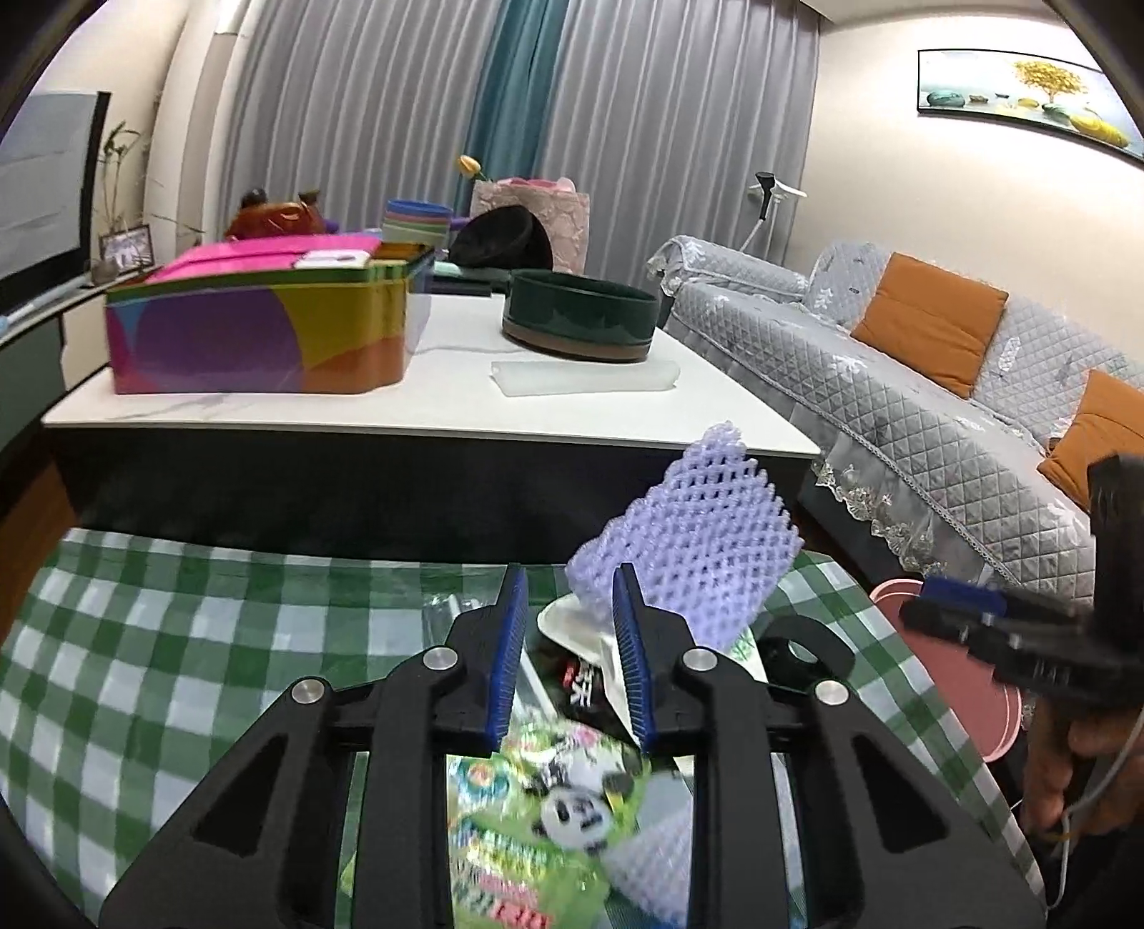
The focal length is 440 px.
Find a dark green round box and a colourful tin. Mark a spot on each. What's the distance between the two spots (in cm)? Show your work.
Dark green round box: pixel (580, 315), depth ≈ 33.9 cm
Colourful tin: pixel (258, 329), depth ≈ 19.4 cm
Difference in the image plane ≈ 18.9 cm
Depth difference = 33.9 − 19.4 = 14.5 cm
Straight-line distance = √(difference in the image plane² + depth difference²) = √(18.9² + 14.5²) = 23.8 cm
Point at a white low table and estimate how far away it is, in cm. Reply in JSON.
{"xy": [444, 422], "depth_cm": 22.2}
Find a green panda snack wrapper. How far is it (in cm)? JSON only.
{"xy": [565, 801], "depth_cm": 14.2}
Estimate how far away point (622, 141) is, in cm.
164.2
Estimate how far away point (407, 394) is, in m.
0.24
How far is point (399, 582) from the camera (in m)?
0.24
